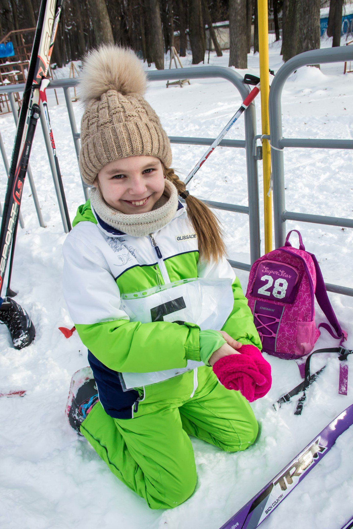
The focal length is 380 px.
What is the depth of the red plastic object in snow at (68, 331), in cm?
248.6
